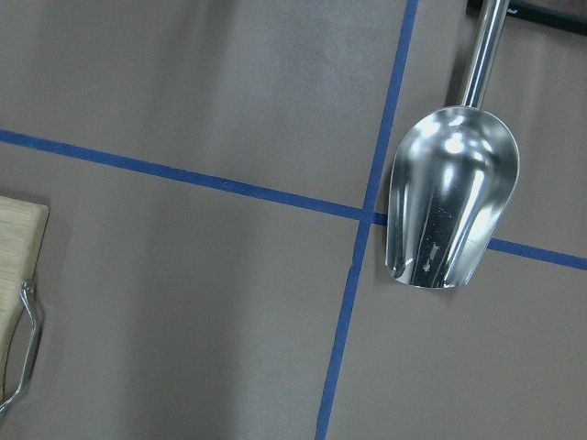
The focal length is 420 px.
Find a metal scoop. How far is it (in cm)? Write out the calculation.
Location: (457, 159)
Edges: (416, 124), (518, 171)
Size in pixels = √((518 − 416)² + (171 − 124)²) = 112 px
Actual size ≈ 8.5 cm
Distance from the camera = focal length × actual size ÷ size in pixels = 420 × 8.5 ÷ 112 = 31.9 cm
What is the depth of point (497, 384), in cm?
36.0
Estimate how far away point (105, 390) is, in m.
0.348
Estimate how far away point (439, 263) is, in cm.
33.9
